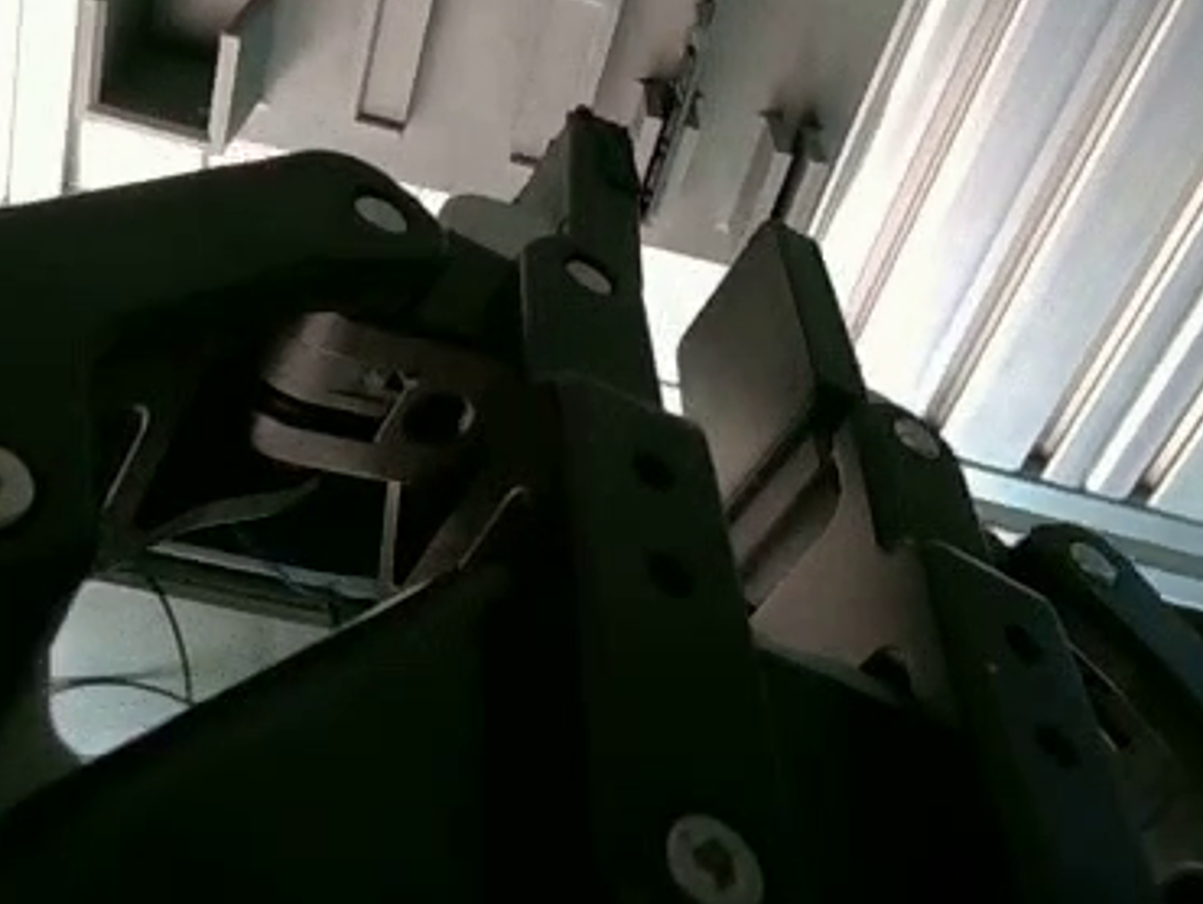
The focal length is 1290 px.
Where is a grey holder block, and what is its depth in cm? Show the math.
Location: (151, 79)
Opposite edges: (85, 25), (264, 72)
Span in the image = sqrt((264 - 85)**2 + (72 - 25)**2) = 185 px
Real span ~ 4.5 cm
Distance from the camera = focal length * real span / span in the image = 1290 * 4.5 / 185 = 31.4 cm
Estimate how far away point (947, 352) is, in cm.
40.7
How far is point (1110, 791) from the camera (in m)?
0.09
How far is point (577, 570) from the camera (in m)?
0.08
